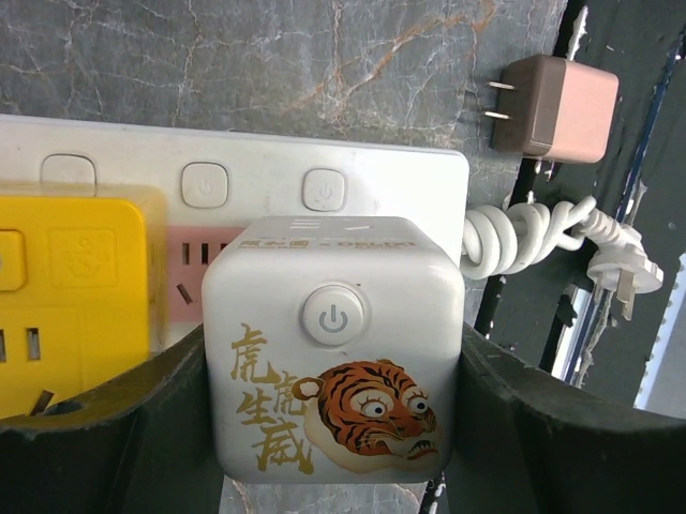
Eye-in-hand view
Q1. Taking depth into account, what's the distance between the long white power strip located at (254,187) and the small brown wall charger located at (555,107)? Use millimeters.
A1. 133 millimeters

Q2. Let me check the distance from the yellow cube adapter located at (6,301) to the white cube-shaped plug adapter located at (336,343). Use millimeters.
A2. 68 millimeters

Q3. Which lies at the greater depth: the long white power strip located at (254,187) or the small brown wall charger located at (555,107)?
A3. the small brown wall charger

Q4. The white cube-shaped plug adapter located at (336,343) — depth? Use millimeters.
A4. 97 millimeters

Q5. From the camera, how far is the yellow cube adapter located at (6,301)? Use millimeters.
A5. 94 millimeters

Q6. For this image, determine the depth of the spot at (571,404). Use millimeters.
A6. 74 millimeters

